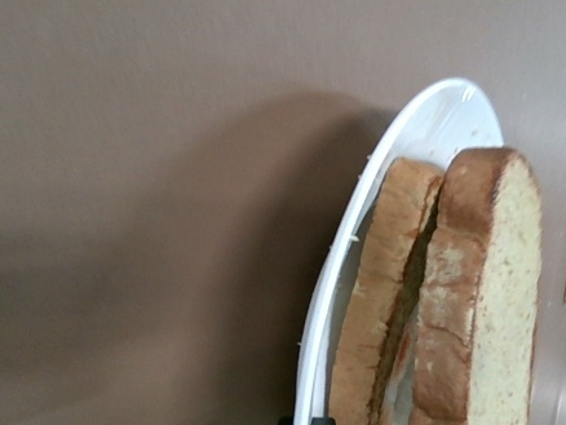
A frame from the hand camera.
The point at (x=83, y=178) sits 0.122 metres from the camera.
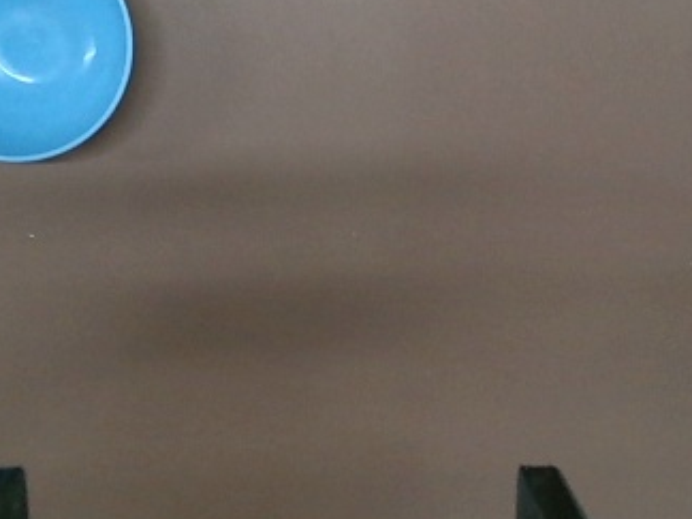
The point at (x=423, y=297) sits 0.561 metres from the camera.
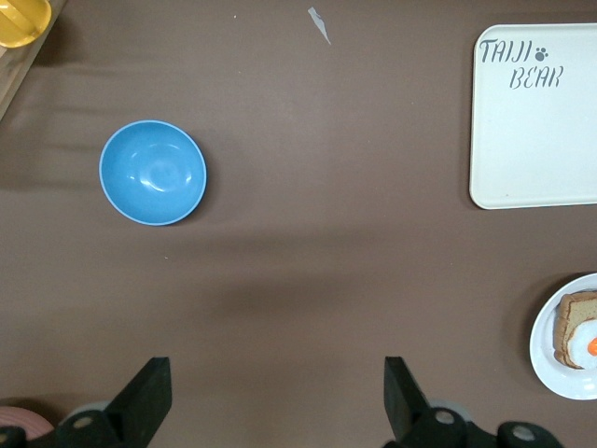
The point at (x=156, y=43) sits 0.482 metres from the camera.
